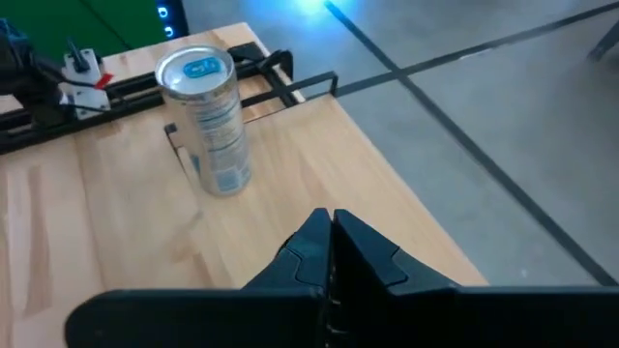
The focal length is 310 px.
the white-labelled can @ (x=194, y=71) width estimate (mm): 48
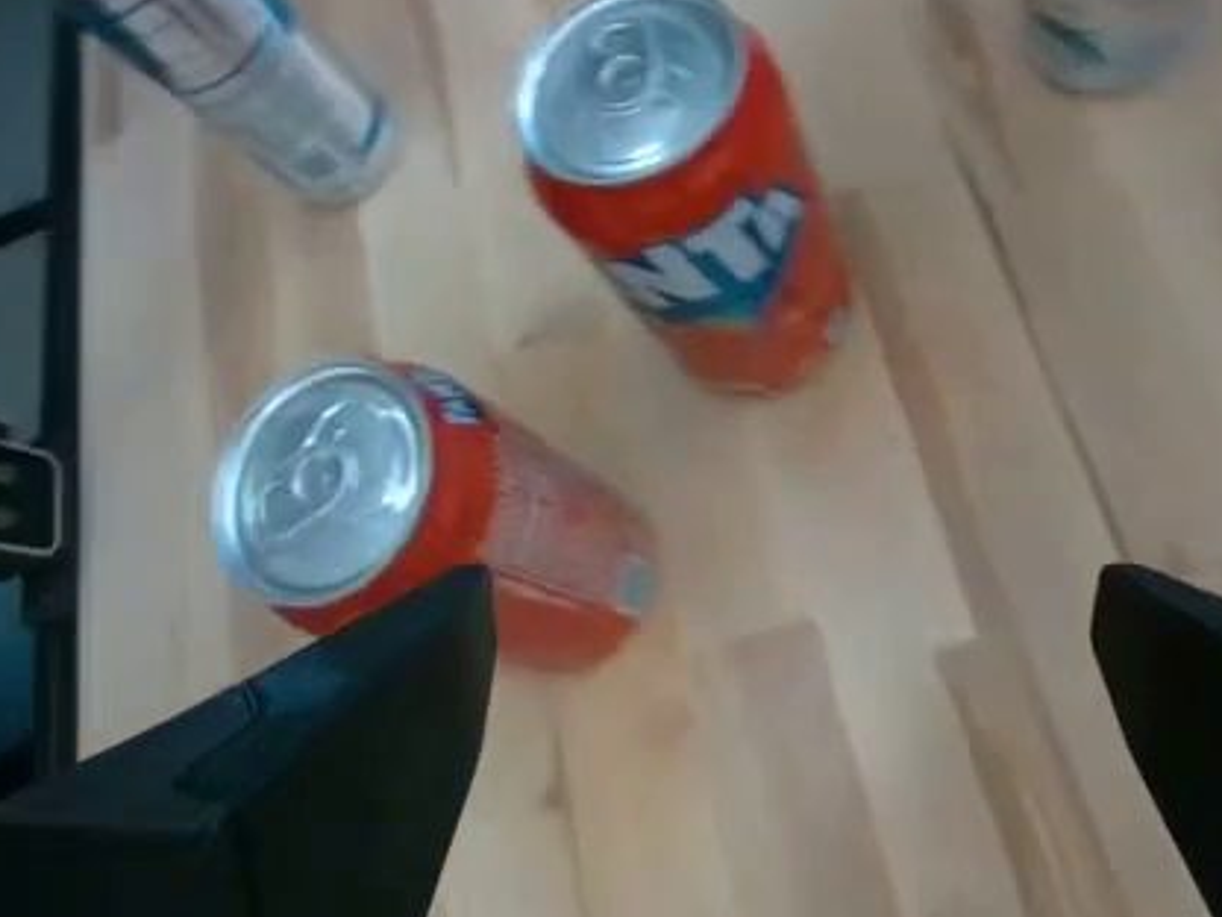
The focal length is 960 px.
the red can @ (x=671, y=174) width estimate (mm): 57
